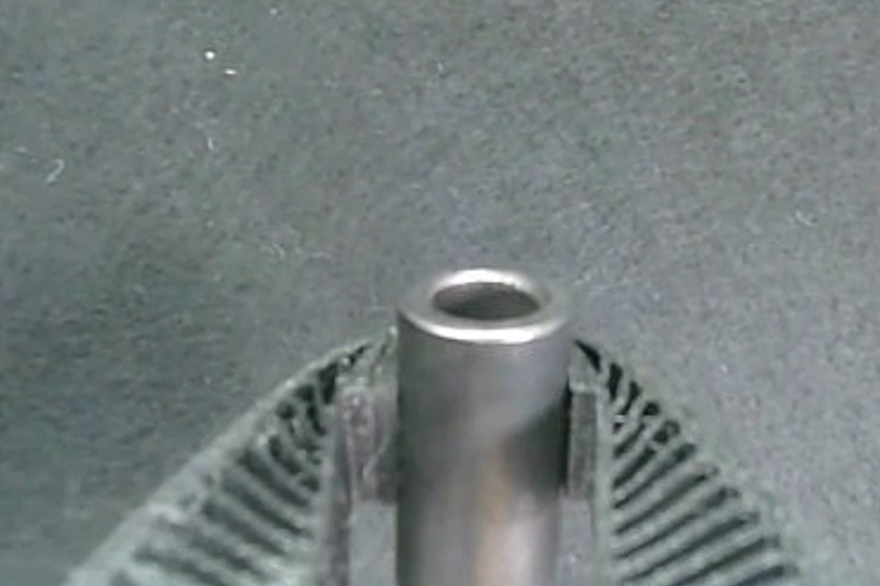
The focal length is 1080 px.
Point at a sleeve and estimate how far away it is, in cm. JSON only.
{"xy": [480, 478], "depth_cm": 11.8}
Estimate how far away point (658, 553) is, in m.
0.093
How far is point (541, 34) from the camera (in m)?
0.197
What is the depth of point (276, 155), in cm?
18.2
